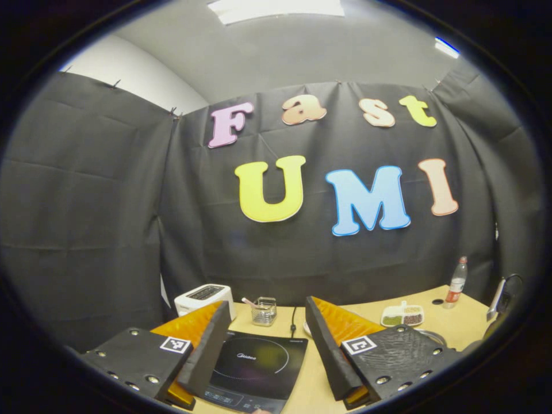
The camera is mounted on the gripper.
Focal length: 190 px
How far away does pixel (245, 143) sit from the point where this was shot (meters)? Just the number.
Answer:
0.956
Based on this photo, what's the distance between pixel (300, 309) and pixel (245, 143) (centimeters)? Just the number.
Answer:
99.8
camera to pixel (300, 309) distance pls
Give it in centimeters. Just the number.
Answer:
70.1
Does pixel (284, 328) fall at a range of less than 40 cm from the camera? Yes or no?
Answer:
no
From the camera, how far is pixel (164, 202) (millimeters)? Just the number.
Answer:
970
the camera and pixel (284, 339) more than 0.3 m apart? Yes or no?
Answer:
yes
